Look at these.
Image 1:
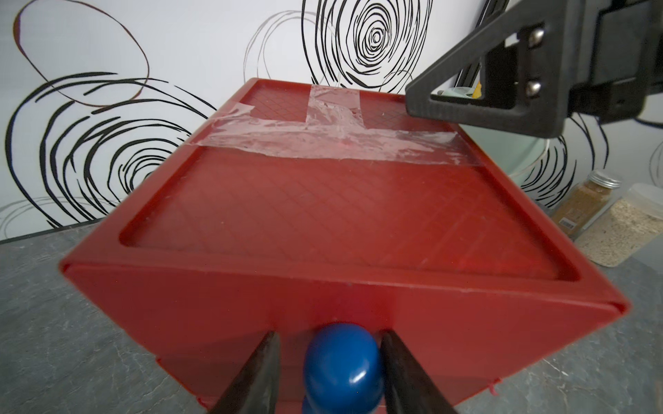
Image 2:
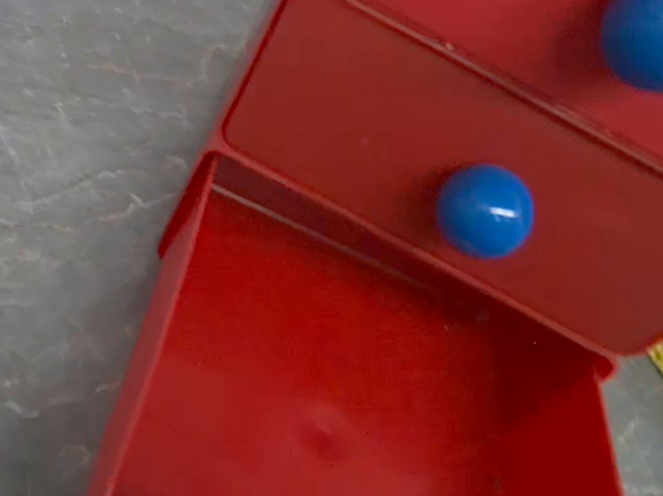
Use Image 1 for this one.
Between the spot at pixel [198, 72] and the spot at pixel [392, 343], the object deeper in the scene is the spot at pixel [198, 72].
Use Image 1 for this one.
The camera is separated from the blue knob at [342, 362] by 3 inches.
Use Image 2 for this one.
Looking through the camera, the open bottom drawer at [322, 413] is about 12 inches away.
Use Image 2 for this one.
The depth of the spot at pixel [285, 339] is 12 inches.
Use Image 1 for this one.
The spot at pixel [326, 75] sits 19 inches from the camera.
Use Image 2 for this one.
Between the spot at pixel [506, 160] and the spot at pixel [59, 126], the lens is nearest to the spot at pixel [506, 160].
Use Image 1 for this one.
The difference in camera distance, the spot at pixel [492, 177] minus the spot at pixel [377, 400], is 2 inches.
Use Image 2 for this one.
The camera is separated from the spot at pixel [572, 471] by 12 inches.
